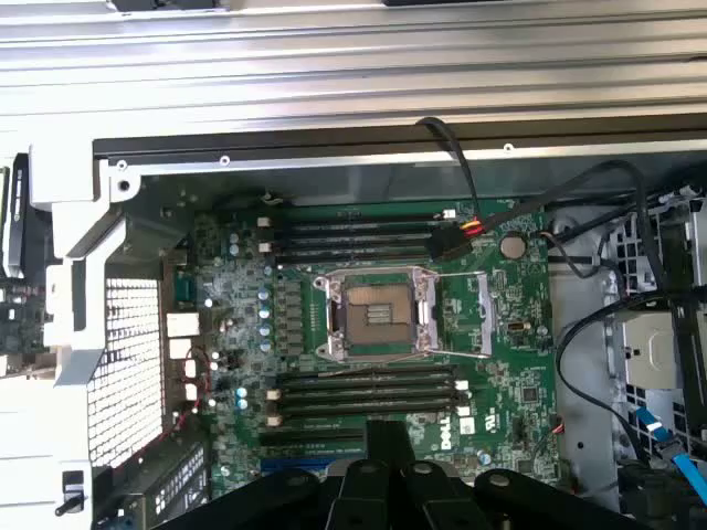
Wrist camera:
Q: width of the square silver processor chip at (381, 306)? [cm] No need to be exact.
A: Looks like 9 centimeters.
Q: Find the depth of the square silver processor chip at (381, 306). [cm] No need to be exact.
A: Its depth is about 36 centimeters.
